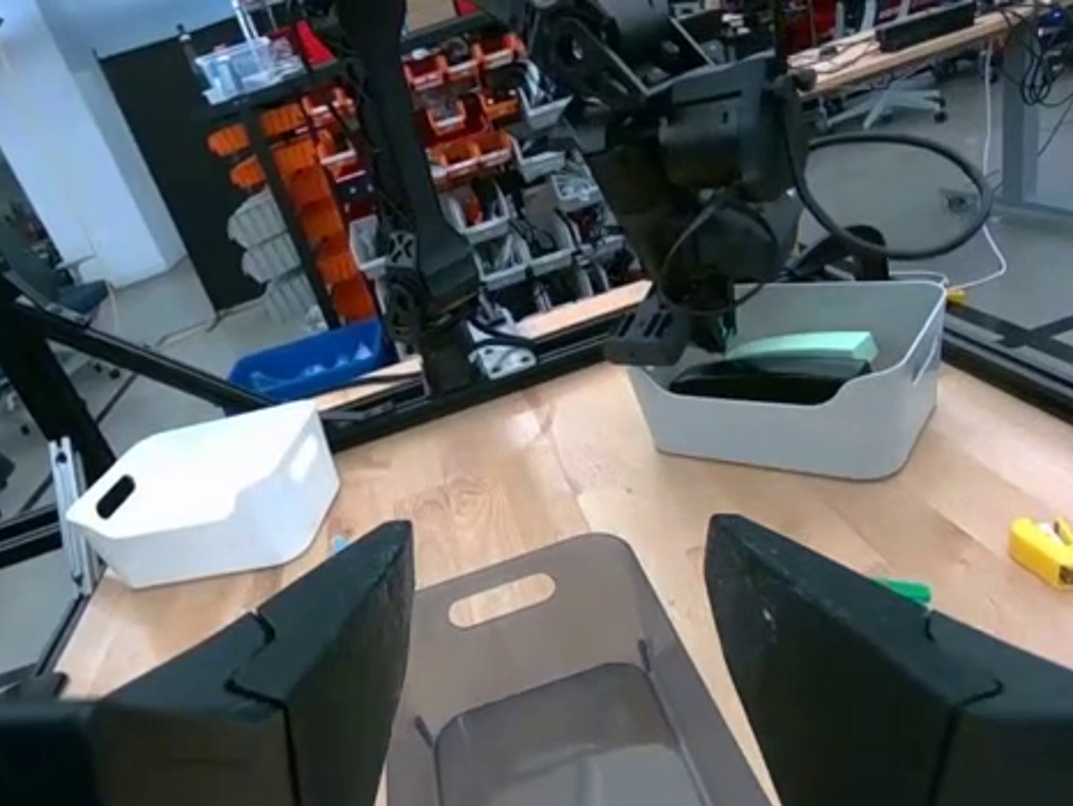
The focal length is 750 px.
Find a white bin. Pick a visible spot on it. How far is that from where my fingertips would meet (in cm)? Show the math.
Where the fingertips would meet: pixel (558, 547), depth ≈ 10.9 cm
White bin: pixel (203, 537), depth ≈ 57.3 cm
Ahead = object depth - fingertip depth = 57.3 - 10.9 = 46.4 cm
Right of the fingertips ≈ -22.9 cm
Down from the fingertips ≈ 7.2 cm
Distance = √(ahead² + right² + down²) = √(46.4² + (-22.9)² + 7.2²) = 52.2 cm
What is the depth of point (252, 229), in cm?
270.6
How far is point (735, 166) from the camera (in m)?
0.416
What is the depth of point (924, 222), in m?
3.057
